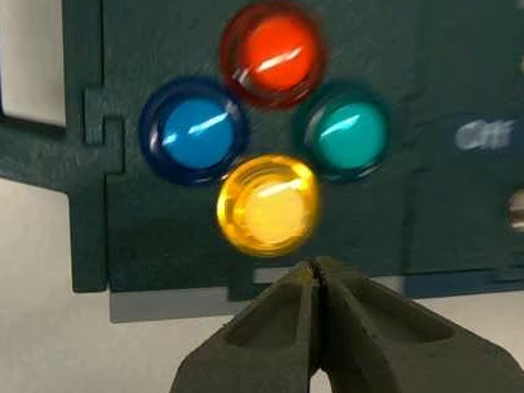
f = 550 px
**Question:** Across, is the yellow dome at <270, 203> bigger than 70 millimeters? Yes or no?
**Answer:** no

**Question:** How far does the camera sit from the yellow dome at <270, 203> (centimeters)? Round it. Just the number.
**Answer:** 17

